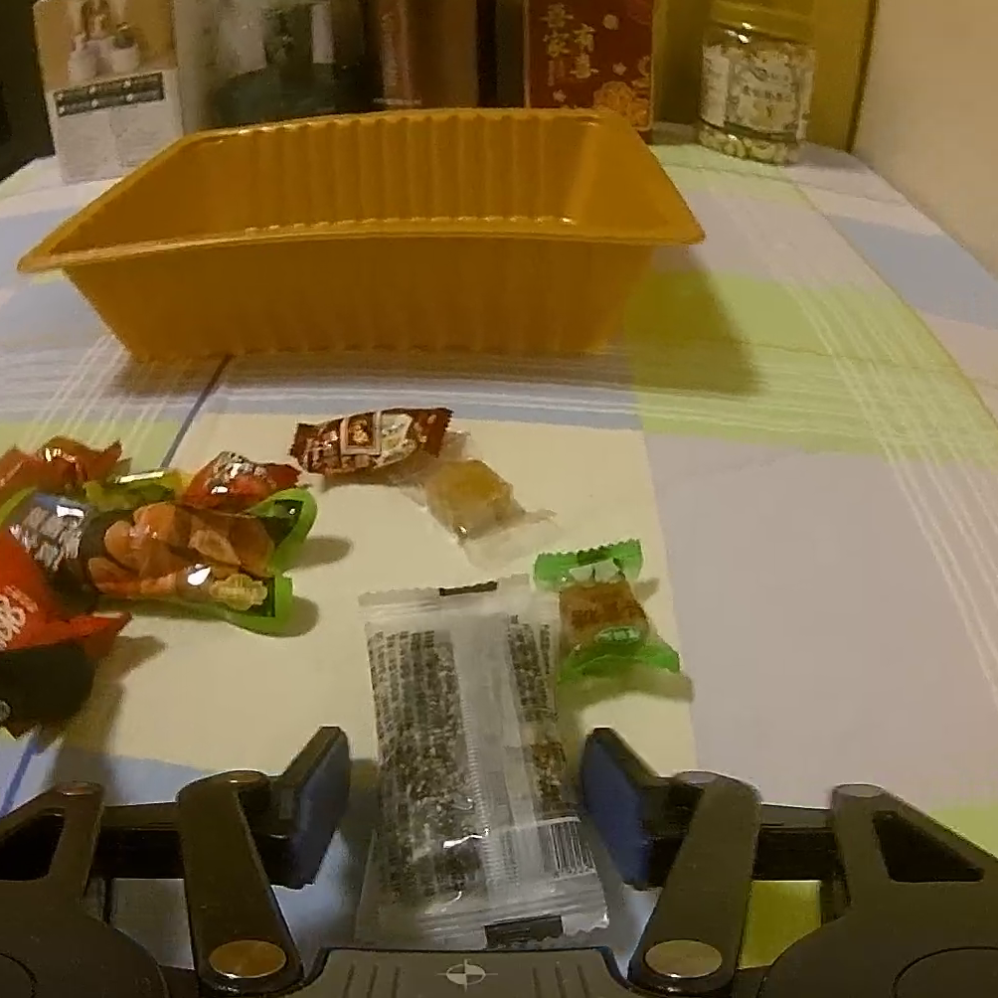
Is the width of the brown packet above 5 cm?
No
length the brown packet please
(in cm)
5.0
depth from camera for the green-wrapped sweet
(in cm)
18.2
